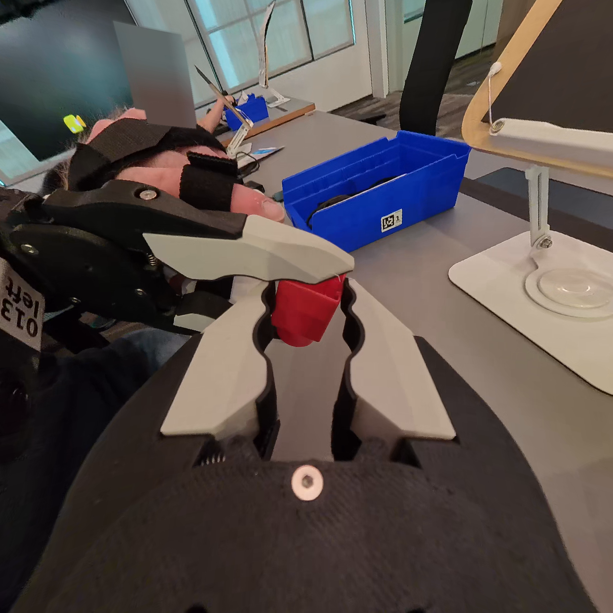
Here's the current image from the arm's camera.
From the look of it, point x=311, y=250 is 4.5 in from the camera.
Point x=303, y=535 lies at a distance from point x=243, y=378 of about 1.6 in.
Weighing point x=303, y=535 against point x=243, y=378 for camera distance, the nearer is point x=303, y=535.
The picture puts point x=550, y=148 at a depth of 8.3 in.
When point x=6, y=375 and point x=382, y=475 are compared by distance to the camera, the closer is point x=382, y=475.
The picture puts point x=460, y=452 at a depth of 2.3 in.
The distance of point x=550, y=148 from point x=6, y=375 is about 14.4 in.
